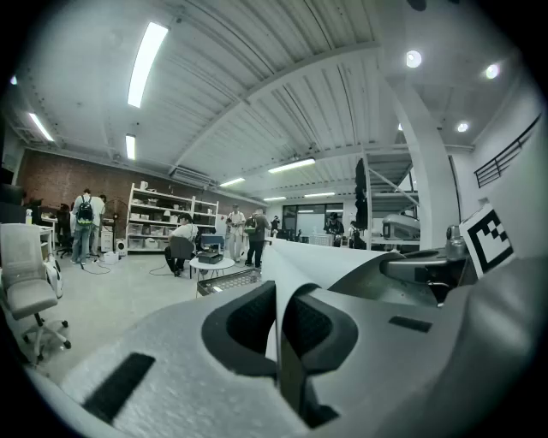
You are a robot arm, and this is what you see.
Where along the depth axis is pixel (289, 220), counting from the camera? Approx. 612.6 cm.
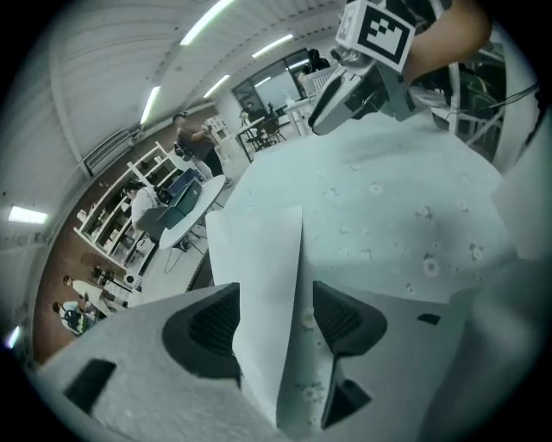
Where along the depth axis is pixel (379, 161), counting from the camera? Approx. 22.0 cm.
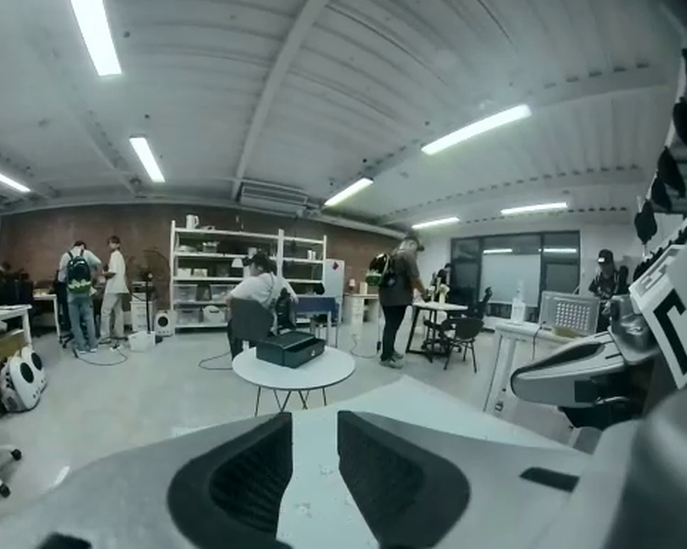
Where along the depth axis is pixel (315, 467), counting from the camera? Approx. 29.5 cm.
